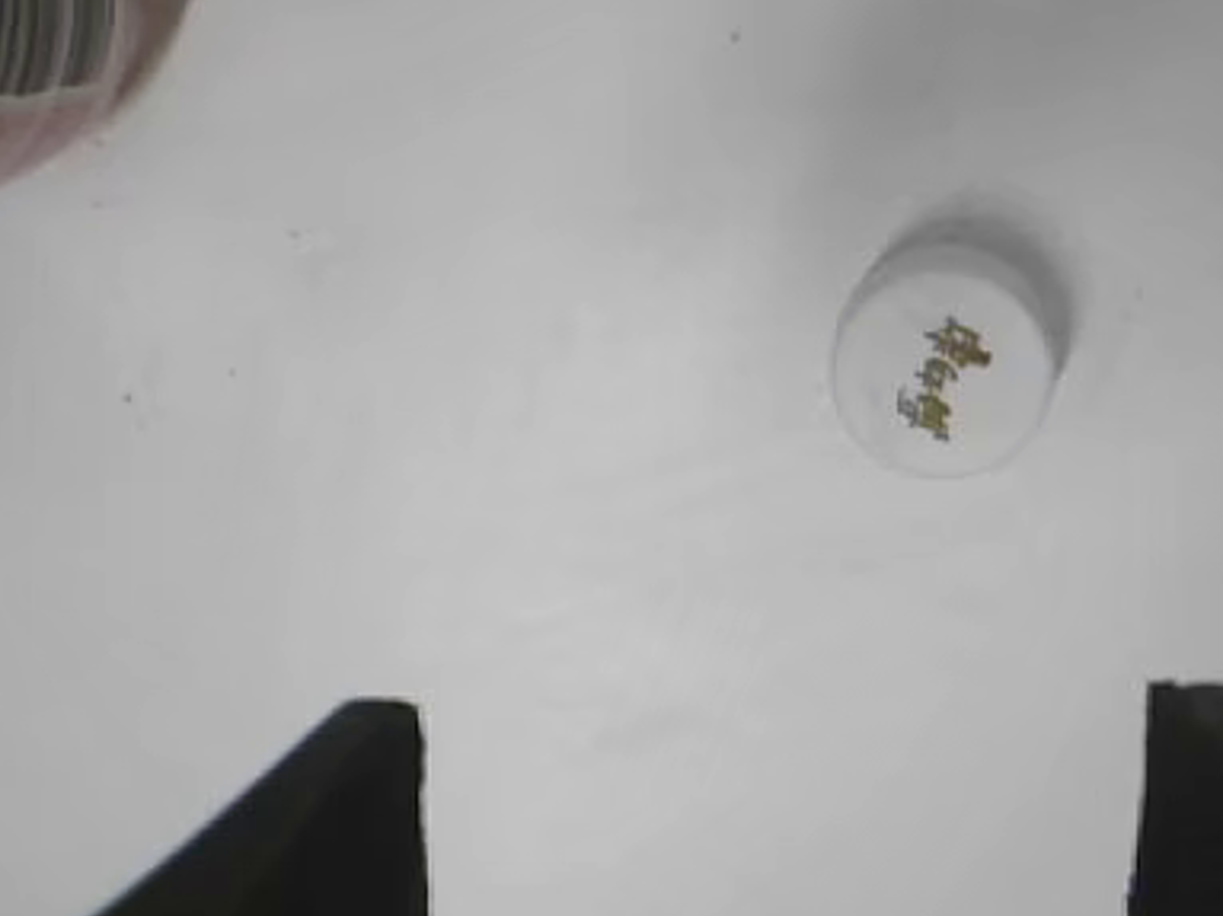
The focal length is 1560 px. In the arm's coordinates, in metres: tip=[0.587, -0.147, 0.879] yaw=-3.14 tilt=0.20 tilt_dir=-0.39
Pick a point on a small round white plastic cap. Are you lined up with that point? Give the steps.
Small round white plastic cap: at (943, 352)
Where the gripper would land: (890, 467)
Gap right in the image: about 0.007 m
Gap up in the image: about 0.018 m
Image right, in the arm's axes = (cos(yaw), sin(yaw)) = (cos(-3.14), sin(-3.14)) = (-1.000, -0.002)
Image up, in the arm's axes = (-sin(yaw), cos(yaw)) = (0.002, -1.000)
Move = gap right * image right + gap up * image up = 0.007 * (-1.000, -0.002) + 0.018 * (0.002, -1.000) = (-0.007, -0.018) m
New position = tip + move = (0.587, -0.147) + (-0.007, -0.018) = (0.580, -0.165) m
Length of the move = sqrt((-0.007)^2 + (-0.018)^2) = 0.019 m
Lined up (within 0.02 m)? 0.019 < 0.02, so yes
